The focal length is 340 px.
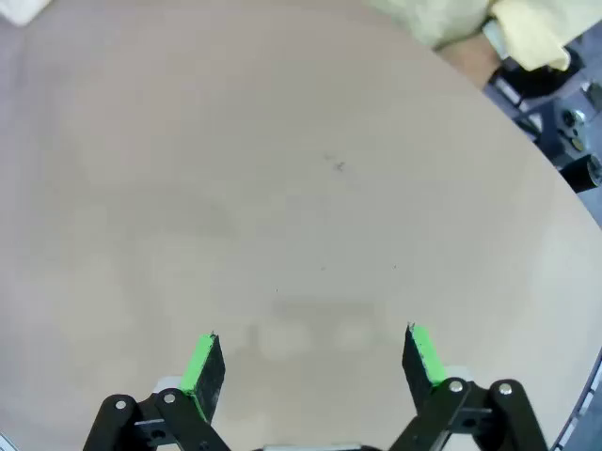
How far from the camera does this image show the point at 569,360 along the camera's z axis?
0.913ft

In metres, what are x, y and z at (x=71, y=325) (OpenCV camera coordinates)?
(-0.186, 0.074, 0.222)

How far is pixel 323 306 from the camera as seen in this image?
25.3cm

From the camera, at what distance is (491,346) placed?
268mm

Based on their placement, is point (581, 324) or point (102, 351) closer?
point (102, 351)

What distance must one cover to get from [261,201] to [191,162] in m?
0.06

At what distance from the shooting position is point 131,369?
22.5 cm

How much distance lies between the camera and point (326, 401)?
0.24 metres

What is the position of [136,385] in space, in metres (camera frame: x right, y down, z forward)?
(-0.130, 0.117, 0.223)

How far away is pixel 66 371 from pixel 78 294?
6.7 cm

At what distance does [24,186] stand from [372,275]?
1.024 feet

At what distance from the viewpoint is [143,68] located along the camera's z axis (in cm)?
26.1

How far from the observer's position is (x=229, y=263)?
0.25m

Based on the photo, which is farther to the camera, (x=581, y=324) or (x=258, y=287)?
(x=581, y=324)

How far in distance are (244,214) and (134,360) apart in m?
0.14

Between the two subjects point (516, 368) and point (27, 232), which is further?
point (516, 368)

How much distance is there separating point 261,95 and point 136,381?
25.4 cm

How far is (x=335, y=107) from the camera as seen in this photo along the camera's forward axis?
0.920ft

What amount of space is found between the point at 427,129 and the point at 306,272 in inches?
6.73

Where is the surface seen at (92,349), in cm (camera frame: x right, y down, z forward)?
(-16.7, 9.2, 22.2)

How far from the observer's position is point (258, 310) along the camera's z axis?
0.25 m
